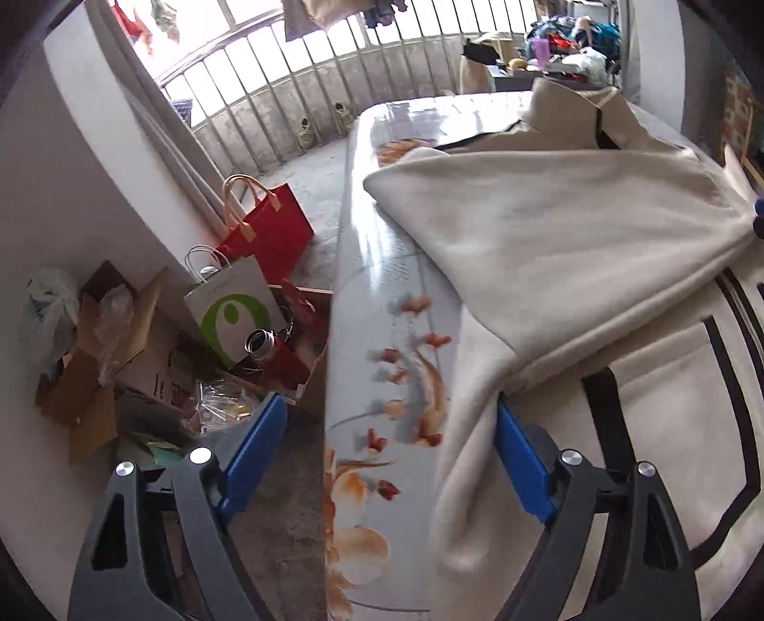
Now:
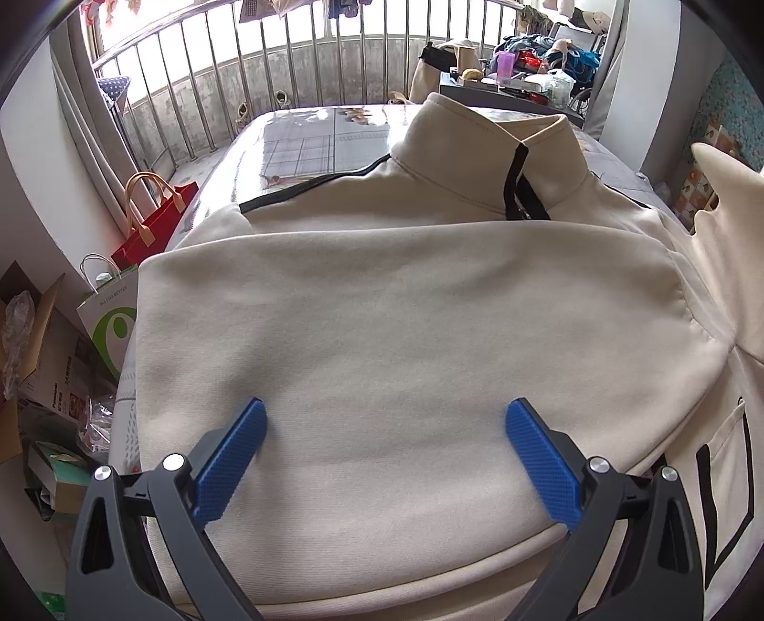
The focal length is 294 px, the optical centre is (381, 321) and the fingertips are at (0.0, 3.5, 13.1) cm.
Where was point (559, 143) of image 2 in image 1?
[618, 107]
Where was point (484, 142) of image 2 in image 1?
[577, 107]
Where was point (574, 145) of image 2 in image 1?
[627, 108]
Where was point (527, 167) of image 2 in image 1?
[603, 124]
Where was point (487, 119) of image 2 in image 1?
[573, 92]
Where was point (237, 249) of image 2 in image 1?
[461, 161]
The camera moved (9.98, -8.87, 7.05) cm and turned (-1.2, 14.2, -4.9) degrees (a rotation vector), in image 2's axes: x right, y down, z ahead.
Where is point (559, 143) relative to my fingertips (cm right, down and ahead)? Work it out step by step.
In image 1: (618, 107)
Lens distortion: too large to triangulate
Estimated depth ≈ 17.6 cm
Right of the camera ≈ 14.7 cm
Down from the camera ≈ -14.7 cm
Offset = (right, down, depth) - fingertips = (14.7, -14.7, 17.6) - (0.0, 3.5, 13.1) = (14.7, -18.2, 4.5) cm
Between the fingers? no
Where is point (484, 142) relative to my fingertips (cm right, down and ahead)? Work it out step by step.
In image 1: (577, 107)
Lens distortion: too large to triangulate
Estimated depth ≈ 16.1 cm
Right of the camera ≈ 6.9 cm
Down from the camera ≈ -12.0 cm
Offset = (right, down, depth) - fingertips = (6.9, -12.0, 16.1) - (0.0, 3.5, 13.1) = (6.9, -15.5, 3.0) cm
Between the fingers? no
